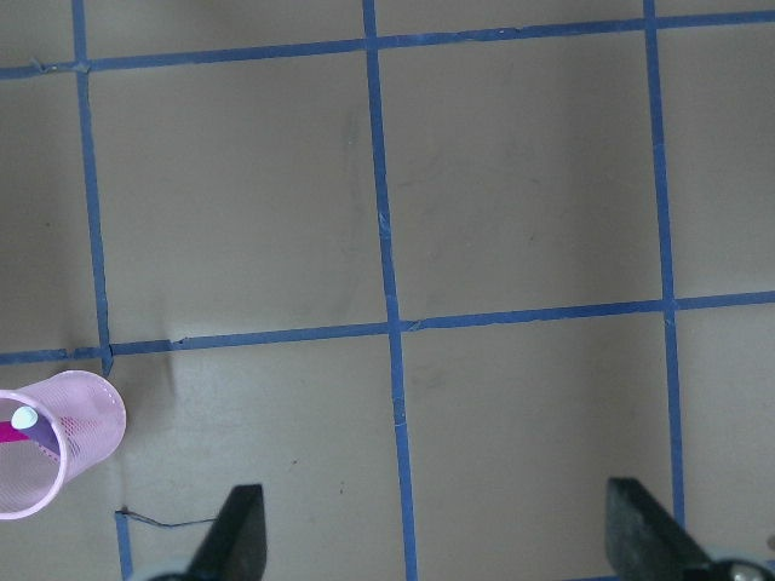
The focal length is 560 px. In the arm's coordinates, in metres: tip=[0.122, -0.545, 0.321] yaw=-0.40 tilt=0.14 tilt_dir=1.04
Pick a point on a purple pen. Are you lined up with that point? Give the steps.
Purple pen: at (26, 420)
Where the gripper would land: (399, 366)
Offset right in the picture ≈ -0.246 m
Offset up in the picture ≈ -0.016 m
Picture right, in the arm's axes = (cos(yaw), sin(yaw)) = (cos(-0.40), sin(-0.40)) = (0.921, -0.389)
Picture up, in the arm's axes = (-sin(yaw), cos(yaw)) = (0.389, 0.921)
Move = offset right × picture right + offset up × picture up = -0.246 × (0.921, -0.389) + (-0.016) × (0.389, 0.921) = (-0.233, 0.081) m
Goal = tip + move = (0.122, -0.545) + (-0.233, 0.081) = (-0.111, -0.464) m
Distance to move = √((-0.233)² + 0.081²) = 0.247 m
Lined up (within 0.02 m)? 0.247 ≥ 0.02, so no
